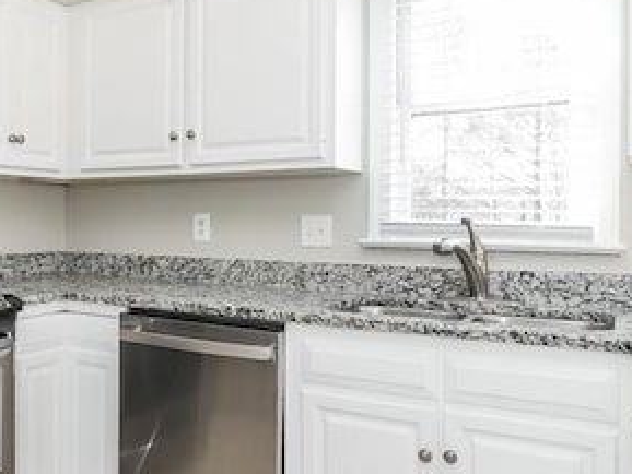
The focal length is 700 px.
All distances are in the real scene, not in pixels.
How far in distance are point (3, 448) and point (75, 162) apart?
1.23 meters

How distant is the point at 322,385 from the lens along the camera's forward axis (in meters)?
2.12

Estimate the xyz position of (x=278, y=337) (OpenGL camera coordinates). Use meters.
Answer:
(-0.12, -0.30, -2.14)

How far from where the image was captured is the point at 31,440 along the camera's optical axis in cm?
238

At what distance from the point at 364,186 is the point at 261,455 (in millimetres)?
1068

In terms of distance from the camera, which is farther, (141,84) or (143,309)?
(141,84)

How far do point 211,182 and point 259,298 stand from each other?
728mm

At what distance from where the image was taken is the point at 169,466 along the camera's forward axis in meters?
2.31

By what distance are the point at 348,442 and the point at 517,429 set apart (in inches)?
17.8

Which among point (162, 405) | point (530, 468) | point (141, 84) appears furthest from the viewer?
point (141, 84)

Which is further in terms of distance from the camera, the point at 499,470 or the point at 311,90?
the point at 311,90

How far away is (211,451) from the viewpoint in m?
2.24

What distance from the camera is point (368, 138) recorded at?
2.70m

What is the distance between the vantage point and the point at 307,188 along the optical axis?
2791mm

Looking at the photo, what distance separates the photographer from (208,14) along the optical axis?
260 cm

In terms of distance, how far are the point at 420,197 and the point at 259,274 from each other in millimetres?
690

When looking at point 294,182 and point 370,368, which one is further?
point 294,182

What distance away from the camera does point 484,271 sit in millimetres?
2415

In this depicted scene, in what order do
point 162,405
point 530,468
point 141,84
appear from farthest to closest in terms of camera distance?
point 141,84 → point 162,405 → point 530,468

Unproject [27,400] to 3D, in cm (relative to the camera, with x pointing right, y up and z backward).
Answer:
(-102, -58, -235)

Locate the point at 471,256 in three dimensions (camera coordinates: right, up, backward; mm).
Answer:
(476, -56, -2407)

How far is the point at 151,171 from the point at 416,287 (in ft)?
3.60

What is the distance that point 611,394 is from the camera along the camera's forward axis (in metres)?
1.84
